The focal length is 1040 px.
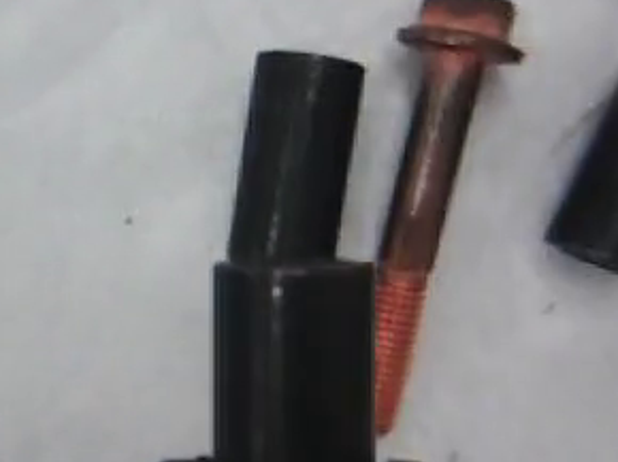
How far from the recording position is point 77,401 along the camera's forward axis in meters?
0.178

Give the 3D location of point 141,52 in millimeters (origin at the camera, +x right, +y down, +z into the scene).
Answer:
(-28, -30, 175)

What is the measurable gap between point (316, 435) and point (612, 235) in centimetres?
7.9

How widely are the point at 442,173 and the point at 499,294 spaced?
0.026m

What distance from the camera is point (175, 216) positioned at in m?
0.177

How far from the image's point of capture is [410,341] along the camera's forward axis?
7.09 inches

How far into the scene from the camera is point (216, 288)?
12.2cm

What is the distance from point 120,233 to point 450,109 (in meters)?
0.059

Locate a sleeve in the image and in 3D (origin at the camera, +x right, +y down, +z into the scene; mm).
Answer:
(293, 375), at (-2, 16, 114)

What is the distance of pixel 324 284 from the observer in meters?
0.115

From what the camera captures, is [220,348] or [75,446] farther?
[75,446]

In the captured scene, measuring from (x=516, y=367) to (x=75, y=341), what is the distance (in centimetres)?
7.7

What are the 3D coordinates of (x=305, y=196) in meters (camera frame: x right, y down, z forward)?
(-0.001, -0.005, 0.167)

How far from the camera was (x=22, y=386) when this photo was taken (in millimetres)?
177

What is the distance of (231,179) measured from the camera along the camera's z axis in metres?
0.178

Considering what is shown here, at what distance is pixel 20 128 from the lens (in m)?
0.174
